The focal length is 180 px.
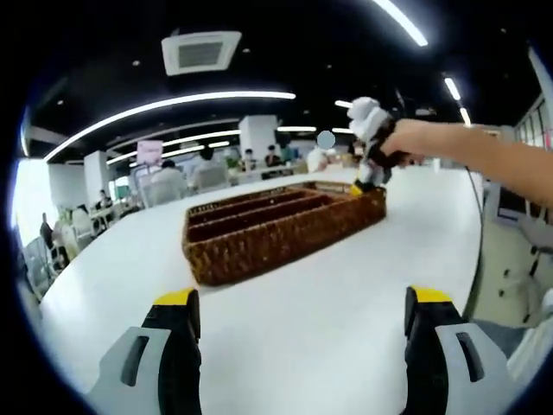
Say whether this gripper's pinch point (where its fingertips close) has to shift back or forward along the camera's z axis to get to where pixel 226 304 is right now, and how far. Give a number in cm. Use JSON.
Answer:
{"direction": "forward", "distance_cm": 2.5}

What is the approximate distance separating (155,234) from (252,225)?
0.30 metres

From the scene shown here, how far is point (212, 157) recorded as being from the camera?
84.52 inches

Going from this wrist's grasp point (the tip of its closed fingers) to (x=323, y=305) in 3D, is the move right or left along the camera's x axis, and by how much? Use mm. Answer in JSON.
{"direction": "right", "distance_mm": 29}

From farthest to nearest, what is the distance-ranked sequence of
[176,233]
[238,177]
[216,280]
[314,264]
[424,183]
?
[238,177] > [424,183] > [176,233] > [314,264] > [216,280]

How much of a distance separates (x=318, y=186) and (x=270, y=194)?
13.9cm

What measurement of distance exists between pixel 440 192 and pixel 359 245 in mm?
465

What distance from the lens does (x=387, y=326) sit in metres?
0.10

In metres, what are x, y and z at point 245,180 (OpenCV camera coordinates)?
(-0.715, -0.486, 2.678)

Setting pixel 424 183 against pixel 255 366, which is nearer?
pixel 255 366

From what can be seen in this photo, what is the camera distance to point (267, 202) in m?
0.38

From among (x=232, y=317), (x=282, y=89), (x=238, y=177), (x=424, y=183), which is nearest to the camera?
(x=232, y=317)

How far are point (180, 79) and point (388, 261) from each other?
336.6 centimetres

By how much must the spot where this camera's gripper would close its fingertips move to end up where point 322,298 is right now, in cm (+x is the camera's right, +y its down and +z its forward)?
(2.9, 2.7, 2.5)

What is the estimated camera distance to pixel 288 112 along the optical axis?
13.240ft

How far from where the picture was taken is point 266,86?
288.6 centimetres

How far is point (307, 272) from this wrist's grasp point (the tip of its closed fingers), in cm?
7.2

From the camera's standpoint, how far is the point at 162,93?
202.7 cm

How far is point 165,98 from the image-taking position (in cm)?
216.9

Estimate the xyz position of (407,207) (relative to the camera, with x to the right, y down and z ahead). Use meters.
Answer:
(0.262, -0.012, 0.361)

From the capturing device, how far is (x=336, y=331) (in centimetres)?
11.2

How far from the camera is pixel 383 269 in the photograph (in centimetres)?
17.5

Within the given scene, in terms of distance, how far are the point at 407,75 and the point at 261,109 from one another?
3356 mm

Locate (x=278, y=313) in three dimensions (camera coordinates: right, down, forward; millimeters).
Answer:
(-12, 85, 138)

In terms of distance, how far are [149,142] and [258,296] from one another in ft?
9.77

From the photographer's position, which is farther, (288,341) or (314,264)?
(314,264)
